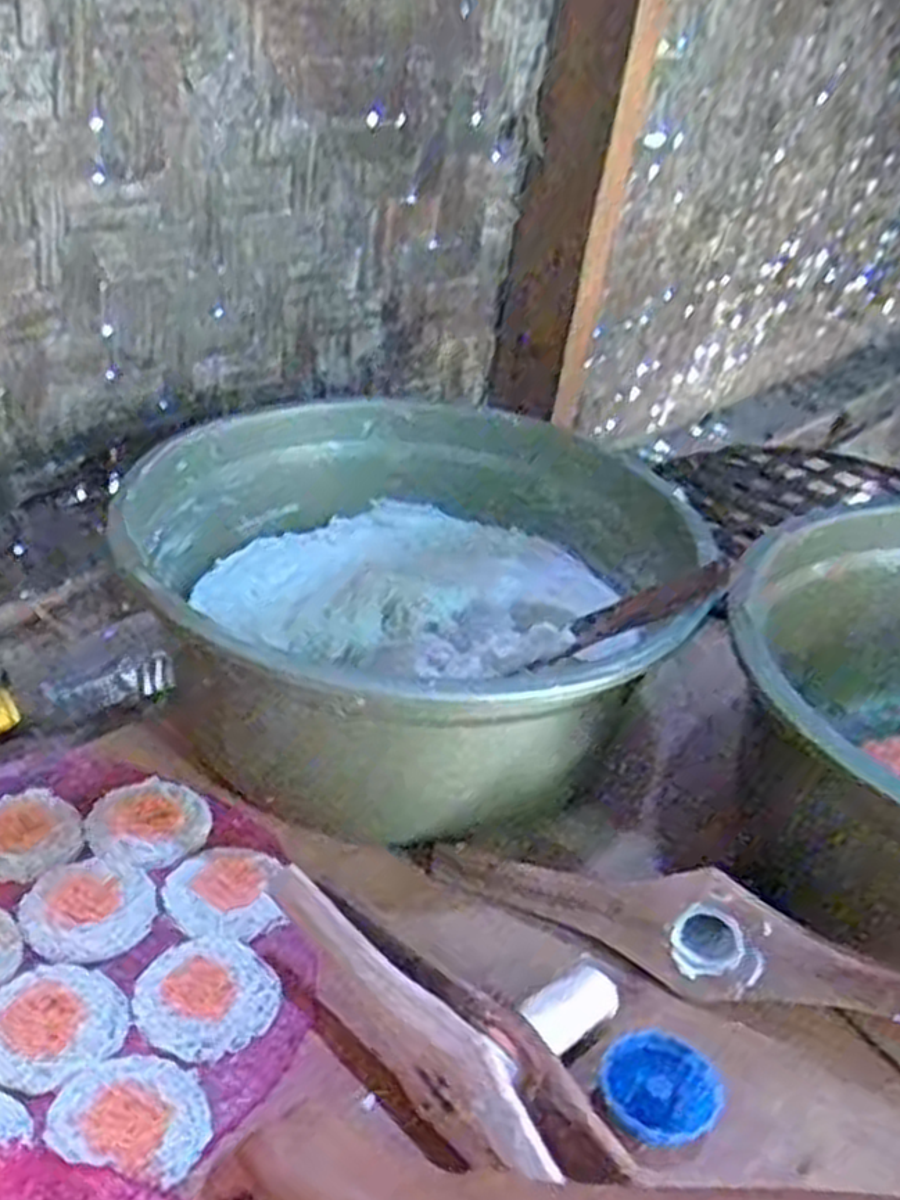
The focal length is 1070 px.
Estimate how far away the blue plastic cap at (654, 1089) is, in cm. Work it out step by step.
Edge pixels: (597, 1089), (725, 1089)
True size: about 6.9 cm
Size in pixels = 725 - 597 = 128 px
Distance = focal length * true size / size in pixels = 1070 * 6.9 / 128 = 57.7 cm
